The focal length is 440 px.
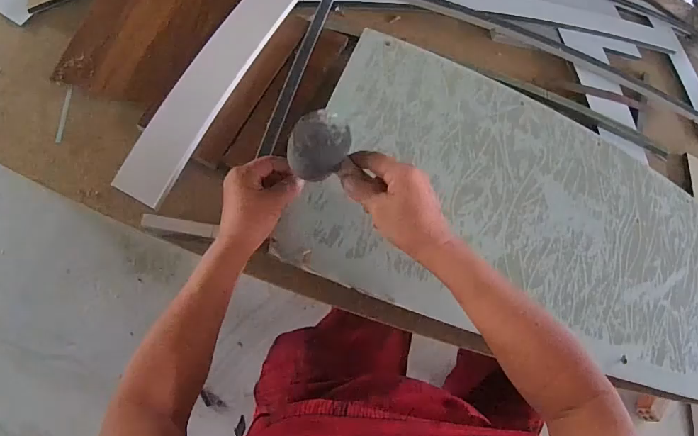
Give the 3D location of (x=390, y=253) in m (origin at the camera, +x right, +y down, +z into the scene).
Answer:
(0.047, 0.039, 0.485)

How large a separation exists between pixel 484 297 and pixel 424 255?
0.211ft

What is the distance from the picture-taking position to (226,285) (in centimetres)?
41.2

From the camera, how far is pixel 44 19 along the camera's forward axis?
568 mm

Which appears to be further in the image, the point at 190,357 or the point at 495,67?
the point at 495,67

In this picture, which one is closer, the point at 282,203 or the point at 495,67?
the point at 282,203

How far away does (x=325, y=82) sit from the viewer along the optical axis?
595mm

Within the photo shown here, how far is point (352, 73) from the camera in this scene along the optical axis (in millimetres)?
565

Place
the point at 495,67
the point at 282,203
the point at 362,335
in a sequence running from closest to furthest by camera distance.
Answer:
the point at 282,203 < the point at 362,335 < the point at 495,67

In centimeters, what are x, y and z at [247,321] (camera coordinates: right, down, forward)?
(-25.7, 26.3, 106.8)

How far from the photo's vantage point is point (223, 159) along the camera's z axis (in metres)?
0.539

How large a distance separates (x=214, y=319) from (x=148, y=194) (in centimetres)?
18.6

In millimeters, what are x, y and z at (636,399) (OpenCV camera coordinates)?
(938, 601, 1107)

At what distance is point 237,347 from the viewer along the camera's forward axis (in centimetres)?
101.7

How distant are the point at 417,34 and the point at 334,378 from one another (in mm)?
547

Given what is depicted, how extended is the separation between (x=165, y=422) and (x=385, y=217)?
260 millimetres

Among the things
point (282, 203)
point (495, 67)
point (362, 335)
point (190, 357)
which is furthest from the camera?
point (495, 67)

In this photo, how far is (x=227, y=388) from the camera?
960 mm

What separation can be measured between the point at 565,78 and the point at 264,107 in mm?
530

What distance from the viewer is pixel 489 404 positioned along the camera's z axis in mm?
621

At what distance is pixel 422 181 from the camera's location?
0.392 metres

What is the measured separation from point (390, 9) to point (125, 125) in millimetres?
474
